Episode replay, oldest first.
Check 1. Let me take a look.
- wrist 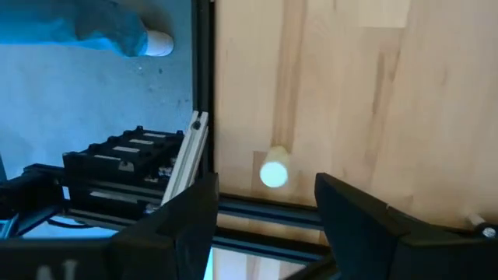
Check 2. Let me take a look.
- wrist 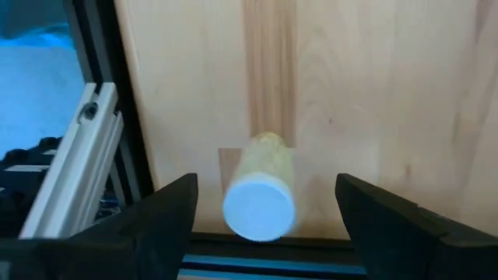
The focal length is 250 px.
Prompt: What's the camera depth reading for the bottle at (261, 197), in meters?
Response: 0.088

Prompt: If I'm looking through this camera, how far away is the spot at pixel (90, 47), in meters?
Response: 0.143

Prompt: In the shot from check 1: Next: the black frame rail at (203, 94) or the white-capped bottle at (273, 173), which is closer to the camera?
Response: white-capped bottle

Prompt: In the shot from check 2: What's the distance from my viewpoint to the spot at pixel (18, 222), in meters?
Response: 0.202

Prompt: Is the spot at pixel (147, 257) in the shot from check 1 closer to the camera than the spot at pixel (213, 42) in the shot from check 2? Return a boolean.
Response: true

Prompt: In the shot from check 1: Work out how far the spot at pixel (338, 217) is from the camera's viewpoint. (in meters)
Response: 0.090

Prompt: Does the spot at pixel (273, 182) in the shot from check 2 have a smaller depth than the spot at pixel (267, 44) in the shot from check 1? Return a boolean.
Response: true

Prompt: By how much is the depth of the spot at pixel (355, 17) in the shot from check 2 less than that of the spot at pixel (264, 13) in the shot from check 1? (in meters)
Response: 0.143

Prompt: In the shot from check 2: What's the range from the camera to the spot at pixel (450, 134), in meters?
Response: 0.129

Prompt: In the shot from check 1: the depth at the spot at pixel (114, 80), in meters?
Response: 1.267

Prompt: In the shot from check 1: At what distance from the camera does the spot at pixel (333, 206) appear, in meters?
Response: 0.094

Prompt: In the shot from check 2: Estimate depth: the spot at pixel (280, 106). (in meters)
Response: 0.139

